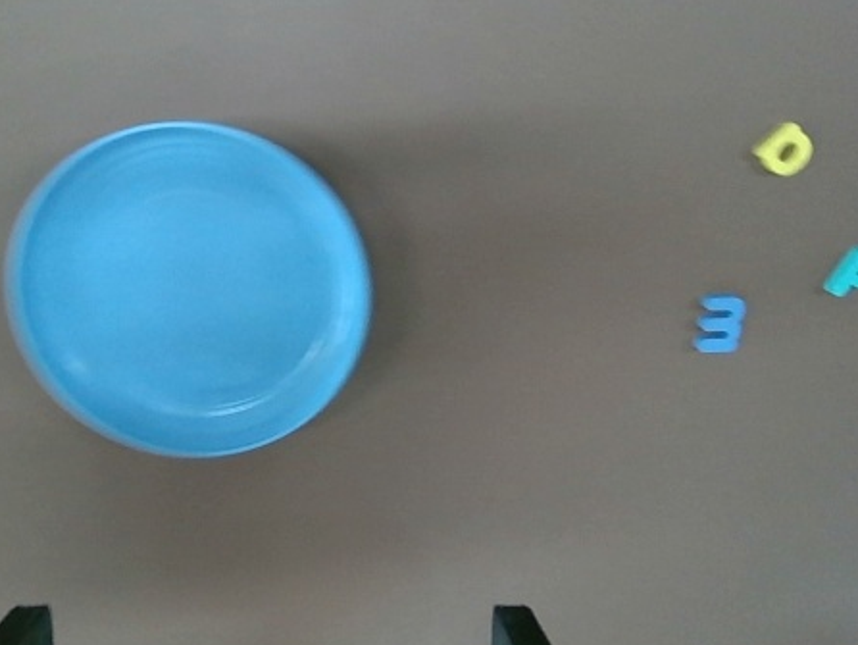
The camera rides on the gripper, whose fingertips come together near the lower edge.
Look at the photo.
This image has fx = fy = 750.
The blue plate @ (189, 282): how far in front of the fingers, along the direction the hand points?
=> Something like 272 mm.
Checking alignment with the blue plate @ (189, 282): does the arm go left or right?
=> Left, judging by the image.
